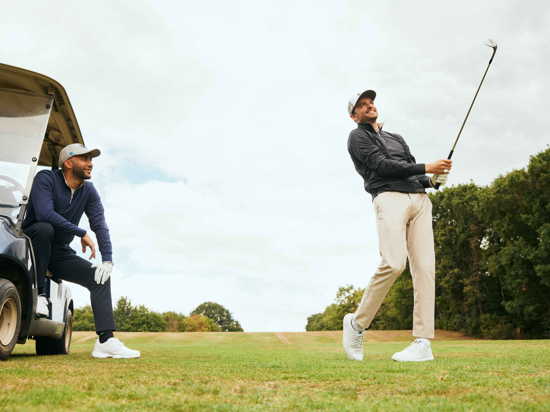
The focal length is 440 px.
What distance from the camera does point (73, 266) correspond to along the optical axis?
15.8ft

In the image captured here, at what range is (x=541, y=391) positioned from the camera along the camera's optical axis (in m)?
2.10

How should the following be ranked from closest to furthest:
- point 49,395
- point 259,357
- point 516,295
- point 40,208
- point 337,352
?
point 49,395 → point 40,208 → point 259,357 → point 337,352 → point 516,295

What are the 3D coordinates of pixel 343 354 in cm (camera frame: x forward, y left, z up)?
(616, -96, -209)

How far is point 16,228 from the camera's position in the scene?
4.03 meters

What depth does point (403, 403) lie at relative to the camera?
1.91m

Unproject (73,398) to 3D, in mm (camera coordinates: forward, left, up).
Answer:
(1951, 897, -857)

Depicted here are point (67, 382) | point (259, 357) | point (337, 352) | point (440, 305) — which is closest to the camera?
point (67, 382)

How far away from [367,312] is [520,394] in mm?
2626

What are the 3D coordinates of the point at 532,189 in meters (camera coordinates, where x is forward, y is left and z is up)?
(32.81, -19.14, 1.20)

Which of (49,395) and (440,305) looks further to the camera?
(440,305)

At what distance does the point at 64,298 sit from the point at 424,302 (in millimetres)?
4312

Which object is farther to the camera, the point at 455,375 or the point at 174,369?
the point at 174,369

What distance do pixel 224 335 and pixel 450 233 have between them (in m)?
23.4

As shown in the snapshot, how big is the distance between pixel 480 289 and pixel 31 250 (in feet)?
142

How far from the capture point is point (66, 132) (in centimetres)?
560

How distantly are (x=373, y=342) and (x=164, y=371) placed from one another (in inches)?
1139

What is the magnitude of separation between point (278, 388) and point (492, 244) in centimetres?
4426

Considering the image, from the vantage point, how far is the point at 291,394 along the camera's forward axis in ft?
7.17

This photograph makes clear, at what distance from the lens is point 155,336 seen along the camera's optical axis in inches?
1244

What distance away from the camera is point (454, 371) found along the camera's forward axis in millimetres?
3082

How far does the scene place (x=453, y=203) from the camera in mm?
41743

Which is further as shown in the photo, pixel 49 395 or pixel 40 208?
pixel 40 208
